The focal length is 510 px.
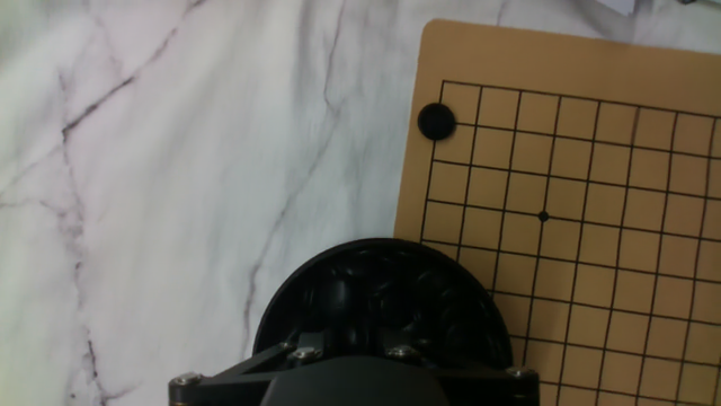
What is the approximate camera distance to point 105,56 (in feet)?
0.977

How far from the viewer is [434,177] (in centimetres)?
29.6

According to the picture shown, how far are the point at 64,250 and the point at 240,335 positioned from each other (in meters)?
0.113

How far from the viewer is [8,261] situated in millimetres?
296

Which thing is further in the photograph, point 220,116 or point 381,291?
point 220,116

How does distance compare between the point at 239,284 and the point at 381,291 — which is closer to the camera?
the point at 381,291

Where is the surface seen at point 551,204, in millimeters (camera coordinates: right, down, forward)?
(108, 4, 295)

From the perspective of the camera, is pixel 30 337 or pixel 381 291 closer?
pixel 381 291

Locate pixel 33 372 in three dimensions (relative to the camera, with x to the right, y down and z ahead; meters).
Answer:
(-0.191, 0.100, 0.294)

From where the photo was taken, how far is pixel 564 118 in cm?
29.5

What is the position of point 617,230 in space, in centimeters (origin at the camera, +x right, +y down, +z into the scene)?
(14.6, 1.8, 29.4)

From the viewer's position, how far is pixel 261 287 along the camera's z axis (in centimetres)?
29.5

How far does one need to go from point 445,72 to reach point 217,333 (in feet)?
0.656

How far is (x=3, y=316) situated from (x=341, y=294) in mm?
202

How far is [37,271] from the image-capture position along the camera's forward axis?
0.295 m

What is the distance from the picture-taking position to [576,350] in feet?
0.963

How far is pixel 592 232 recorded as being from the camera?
0.294 metres

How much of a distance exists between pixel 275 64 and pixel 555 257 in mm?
197

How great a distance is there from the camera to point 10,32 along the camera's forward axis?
0.298 metres

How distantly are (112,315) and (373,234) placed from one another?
158mm

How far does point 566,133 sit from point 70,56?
29.1cm
